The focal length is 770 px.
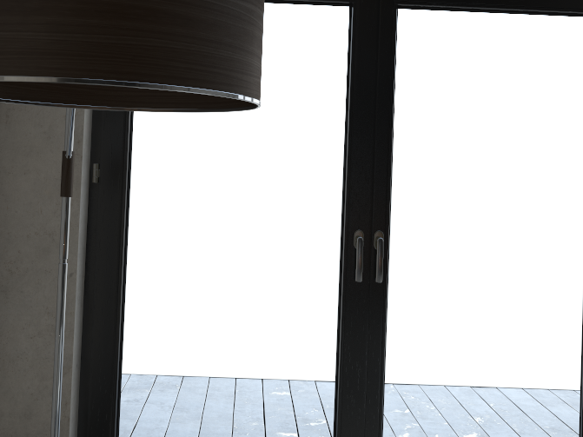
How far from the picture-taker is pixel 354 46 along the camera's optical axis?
10.1 feet

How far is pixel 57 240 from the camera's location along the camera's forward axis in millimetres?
2943

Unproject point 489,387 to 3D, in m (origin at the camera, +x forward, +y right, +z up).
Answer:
(5.83, 1.44, -1.23)

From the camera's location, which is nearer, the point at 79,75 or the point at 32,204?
the point at 79,75

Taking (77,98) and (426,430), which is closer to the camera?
(77,98)

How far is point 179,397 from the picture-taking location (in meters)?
5.21

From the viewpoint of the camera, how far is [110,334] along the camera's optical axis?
311 cm

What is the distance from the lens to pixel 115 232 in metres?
3.08

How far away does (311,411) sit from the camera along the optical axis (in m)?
5.08

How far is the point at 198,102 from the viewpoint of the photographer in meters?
1.51

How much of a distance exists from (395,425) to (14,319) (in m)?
2.71

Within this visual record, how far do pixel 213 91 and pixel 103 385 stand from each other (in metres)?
2.28

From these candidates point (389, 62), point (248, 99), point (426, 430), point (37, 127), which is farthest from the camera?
point (426, 430)

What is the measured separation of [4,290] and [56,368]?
505 millimetres

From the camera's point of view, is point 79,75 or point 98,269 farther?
point 98,269

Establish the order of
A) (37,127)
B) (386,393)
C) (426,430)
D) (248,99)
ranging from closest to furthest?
(248,99) → (37,127) → (426,430) → (386,393)

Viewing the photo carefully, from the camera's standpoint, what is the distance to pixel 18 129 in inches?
114

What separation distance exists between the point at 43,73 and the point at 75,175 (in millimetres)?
1991

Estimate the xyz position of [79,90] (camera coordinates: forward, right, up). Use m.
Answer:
(1.53, -0.43, 0.26)

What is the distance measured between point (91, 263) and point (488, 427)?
2953 mm

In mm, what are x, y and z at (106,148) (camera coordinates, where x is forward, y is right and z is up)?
(3058, -745, 283)

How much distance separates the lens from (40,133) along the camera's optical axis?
291cm

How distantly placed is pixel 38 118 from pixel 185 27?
6.63 feet
